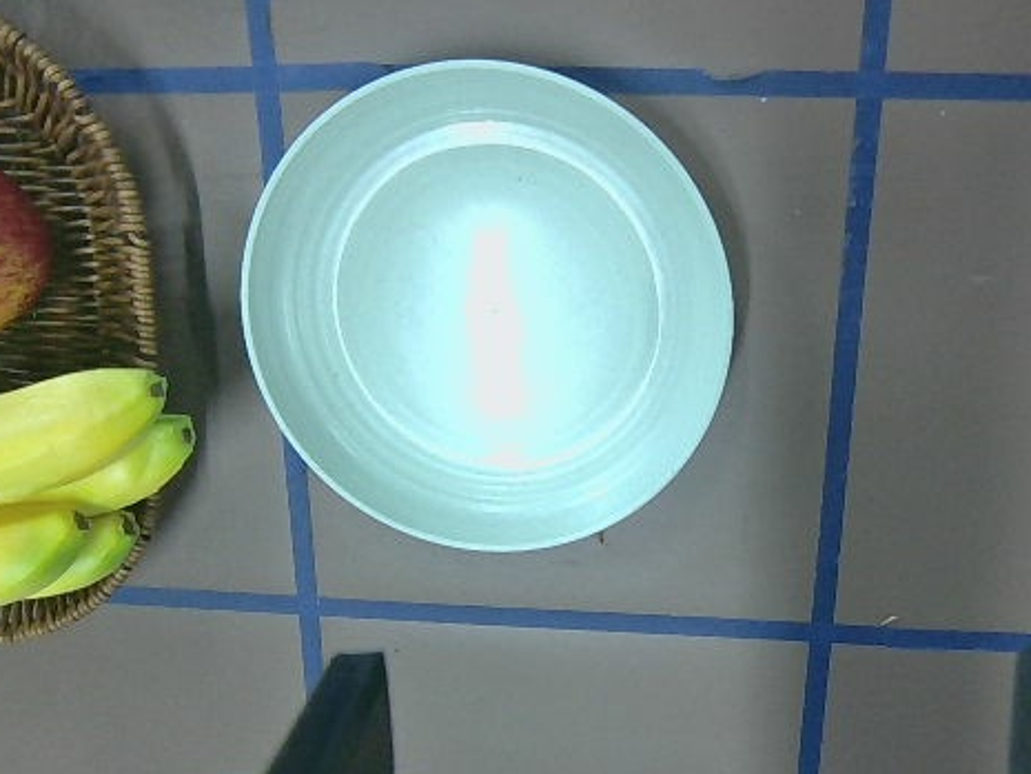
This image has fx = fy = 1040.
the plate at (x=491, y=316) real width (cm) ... 19.5
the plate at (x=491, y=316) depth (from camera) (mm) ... 431
